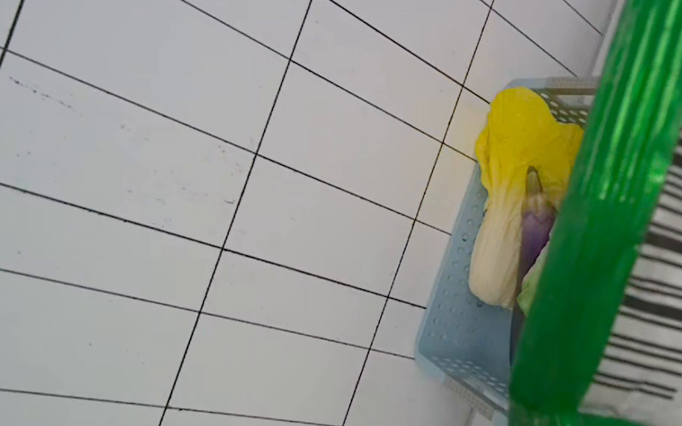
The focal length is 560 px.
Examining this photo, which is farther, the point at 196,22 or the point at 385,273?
the point at 385,273

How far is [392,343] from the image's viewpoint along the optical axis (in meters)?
0.56

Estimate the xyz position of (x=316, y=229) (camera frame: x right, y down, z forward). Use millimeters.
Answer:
(-15, 15, 515)

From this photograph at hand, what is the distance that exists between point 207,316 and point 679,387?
44.4 cm

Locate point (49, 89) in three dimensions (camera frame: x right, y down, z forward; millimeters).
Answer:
(-177, -72, 434)

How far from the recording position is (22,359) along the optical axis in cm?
45.2

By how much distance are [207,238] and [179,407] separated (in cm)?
13.2

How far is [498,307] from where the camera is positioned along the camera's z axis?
22.20 inches

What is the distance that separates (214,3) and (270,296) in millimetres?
217

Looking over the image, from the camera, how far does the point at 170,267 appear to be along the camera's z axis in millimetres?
476

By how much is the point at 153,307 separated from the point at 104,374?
0.06 meters

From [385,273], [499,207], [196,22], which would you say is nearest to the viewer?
[196,22]

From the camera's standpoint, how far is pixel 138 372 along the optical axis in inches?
18.90

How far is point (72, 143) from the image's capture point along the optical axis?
0.44 meters

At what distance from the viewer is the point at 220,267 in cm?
49.0

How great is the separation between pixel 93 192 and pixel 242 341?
6.02 inches

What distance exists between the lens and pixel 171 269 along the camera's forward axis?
477 mm

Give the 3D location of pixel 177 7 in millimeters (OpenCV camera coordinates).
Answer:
(-105, -134, 451)

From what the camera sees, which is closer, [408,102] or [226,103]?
[226,103]

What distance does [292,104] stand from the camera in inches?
19.28

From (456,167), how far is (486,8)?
0.479ft

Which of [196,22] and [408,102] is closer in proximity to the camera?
[196,22]

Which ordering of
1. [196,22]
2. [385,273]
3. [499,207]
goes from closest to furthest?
1. [196,22]
2. [499,207]
3. [385,273]
